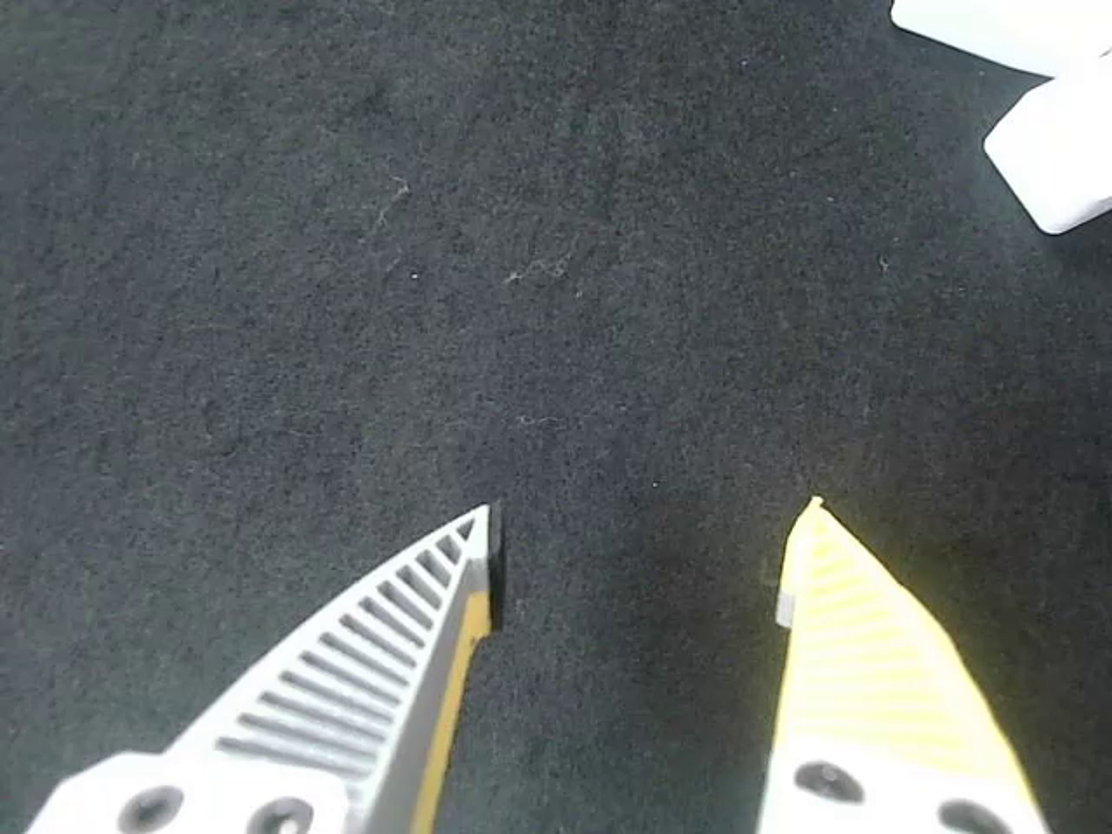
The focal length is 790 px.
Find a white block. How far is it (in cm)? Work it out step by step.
Position in the image: (1052, 146)
Endpoints: (1041, 88), (1102, 210)
Size in the image = sqrt((1102 - 1041)**2 + (210 - 88)**2) = 136 px
Actual size ~ 3.0 cm
Depth = focal length * actual size / size in the image = 790 * 3.0 / 136 = 17.4 cm
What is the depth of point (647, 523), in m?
0.173
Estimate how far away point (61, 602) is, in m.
0.174
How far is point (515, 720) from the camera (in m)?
0.164
